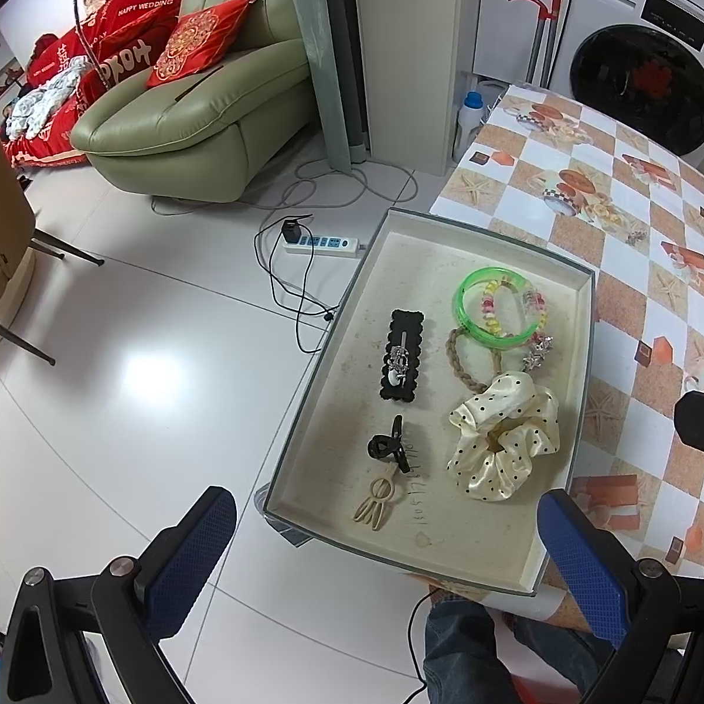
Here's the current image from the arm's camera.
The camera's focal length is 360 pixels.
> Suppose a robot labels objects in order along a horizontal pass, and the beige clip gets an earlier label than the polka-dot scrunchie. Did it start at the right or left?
Left.
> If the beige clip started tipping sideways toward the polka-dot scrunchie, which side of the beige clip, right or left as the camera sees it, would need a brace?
Right.
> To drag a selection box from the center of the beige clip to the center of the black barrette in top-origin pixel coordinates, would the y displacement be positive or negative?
Negative.
